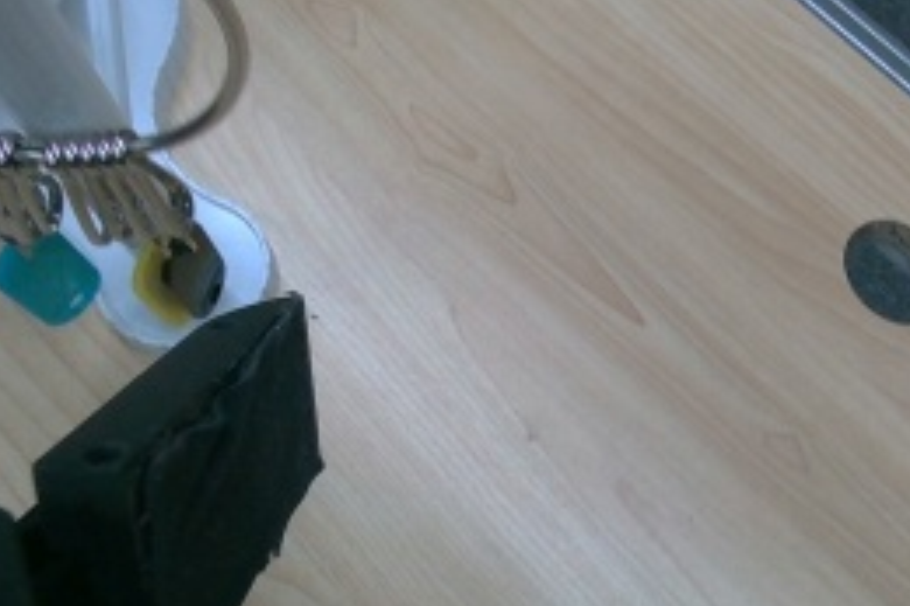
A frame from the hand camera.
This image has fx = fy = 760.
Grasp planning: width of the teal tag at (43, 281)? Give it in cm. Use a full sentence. The width of the teal tag at (43, 281) is 2.9 centimeters.
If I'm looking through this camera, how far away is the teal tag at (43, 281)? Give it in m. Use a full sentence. Seen from the camera, the teal tag at (43, 281) lies at a depth of 0.205 meters.
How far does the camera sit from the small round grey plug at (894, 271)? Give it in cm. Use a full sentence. The camera sees the small round grey plug at (894, 271) at a depth of 33.0 centimeters.
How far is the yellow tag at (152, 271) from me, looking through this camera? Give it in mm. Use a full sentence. The depth of the yellow tag at (152, 271) is 235 millimeters.
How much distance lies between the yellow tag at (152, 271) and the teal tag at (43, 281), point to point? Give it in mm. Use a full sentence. The direct distance between the yellow tag at (152, 271) and the teal tag at (43, 281) works out to 33 millimeters.
